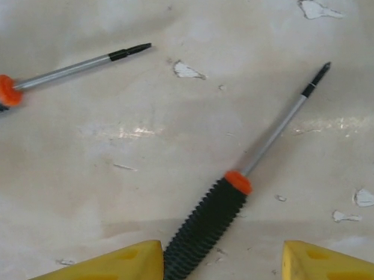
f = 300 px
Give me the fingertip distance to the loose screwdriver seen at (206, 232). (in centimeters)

1.3cm.

